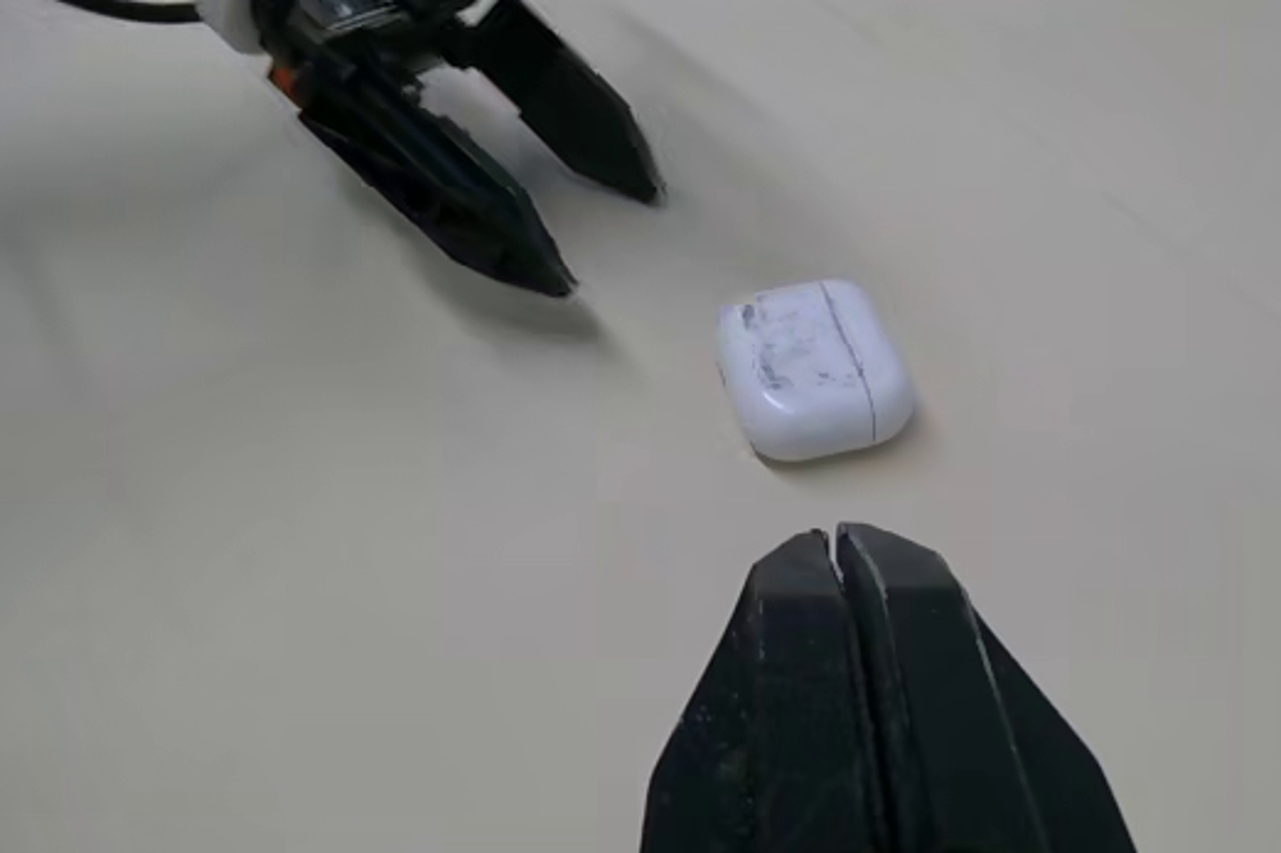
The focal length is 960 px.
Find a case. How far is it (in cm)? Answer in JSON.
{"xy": [812, 369], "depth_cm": 23.9}
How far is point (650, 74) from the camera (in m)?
0.340
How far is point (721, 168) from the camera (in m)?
0.308
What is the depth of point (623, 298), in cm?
27.2
